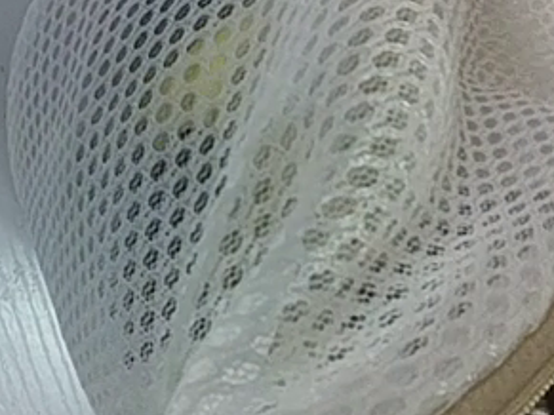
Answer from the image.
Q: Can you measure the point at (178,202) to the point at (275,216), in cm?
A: Roughly 2.0 cm.
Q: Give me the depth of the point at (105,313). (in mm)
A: Roughly 110 mm.
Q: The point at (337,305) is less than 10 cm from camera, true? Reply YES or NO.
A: YES.
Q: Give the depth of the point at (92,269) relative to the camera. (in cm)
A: Roughly 11.4 cm.
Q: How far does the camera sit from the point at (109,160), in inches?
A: Roughly 4.5 in.
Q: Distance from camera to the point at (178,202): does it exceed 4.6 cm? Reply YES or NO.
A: YES.
